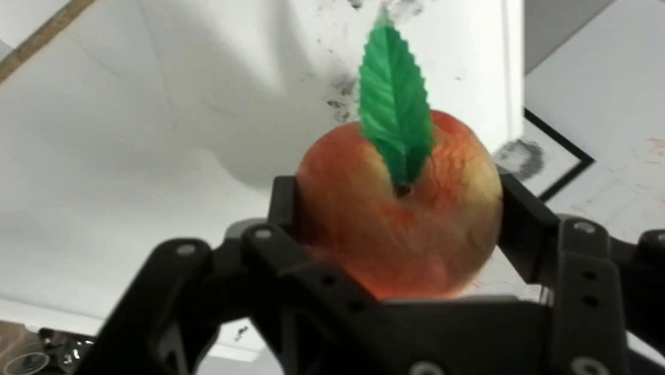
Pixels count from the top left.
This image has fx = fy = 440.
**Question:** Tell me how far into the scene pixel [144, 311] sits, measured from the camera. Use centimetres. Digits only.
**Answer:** 8.8

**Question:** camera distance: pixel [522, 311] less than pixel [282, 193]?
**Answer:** Yes

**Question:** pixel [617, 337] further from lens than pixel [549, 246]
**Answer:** No

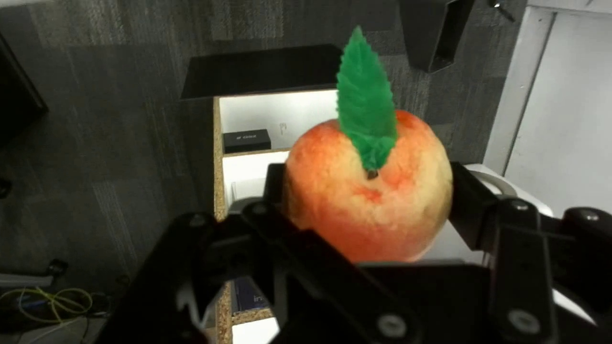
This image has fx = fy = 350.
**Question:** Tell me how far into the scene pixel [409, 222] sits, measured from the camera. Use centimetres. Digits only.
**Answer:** 13.2

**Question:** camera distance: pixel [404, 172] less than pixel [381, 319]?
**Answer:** No

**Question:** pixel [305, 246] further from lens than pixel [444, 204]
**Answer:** No

